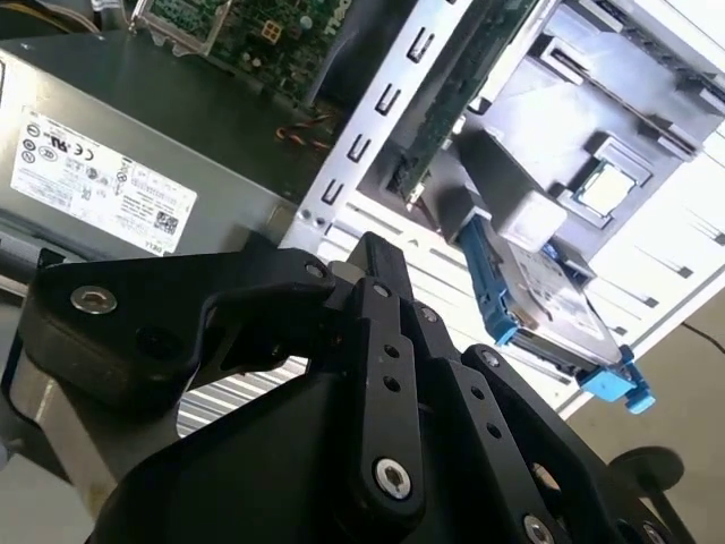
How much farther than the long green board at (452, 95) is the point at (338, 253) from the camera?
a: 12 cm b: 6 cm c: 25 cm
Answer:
a: 12 cm
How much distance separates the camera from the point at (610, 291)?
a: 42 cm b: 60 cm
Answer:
a: 42 cm
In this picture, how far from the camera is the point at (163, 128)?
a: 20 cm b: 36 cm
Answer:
a: 20 cm
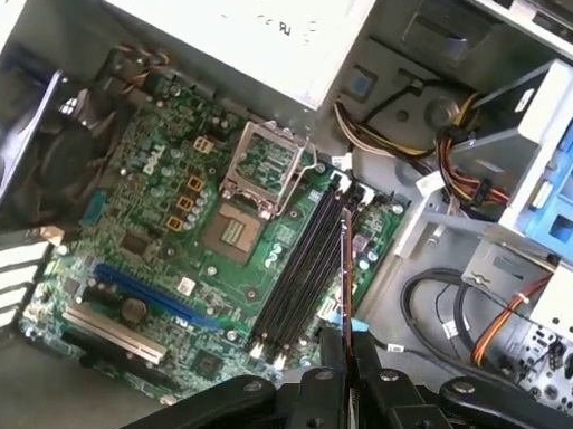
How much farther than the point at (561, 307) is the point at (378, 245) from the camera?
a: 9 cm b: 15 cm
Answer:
b: 15 cm
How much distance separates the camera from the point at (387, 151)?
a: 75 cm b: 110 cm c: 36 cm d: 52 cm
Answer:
c: 36 cm
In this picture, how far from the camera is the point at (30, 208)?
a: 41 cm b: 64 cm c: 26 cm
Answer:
c: 26 cm
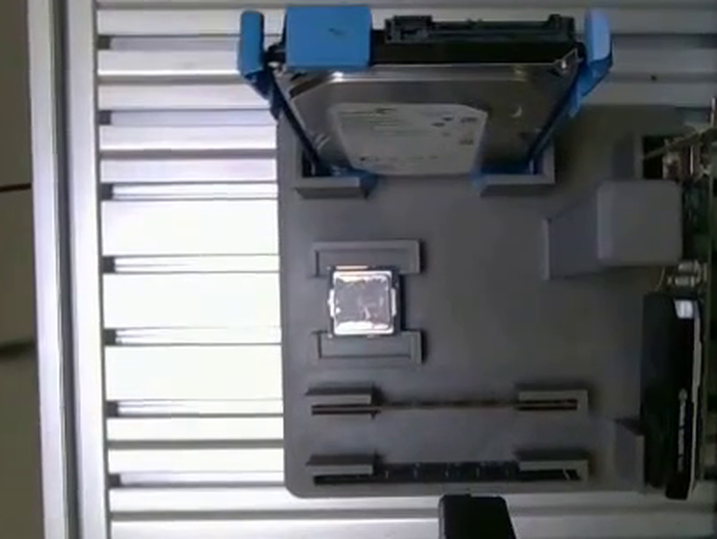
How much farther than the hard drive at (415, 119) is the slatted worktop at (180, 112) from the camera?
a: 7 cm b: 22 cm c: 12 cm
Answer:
c: 12 cm
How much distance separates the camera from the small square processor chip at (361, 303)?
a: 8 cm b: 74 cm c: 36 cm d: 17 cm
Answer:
c: 36 cm
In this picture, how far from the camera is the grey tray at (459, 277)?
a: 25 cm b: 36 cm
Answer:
b: 36 cm
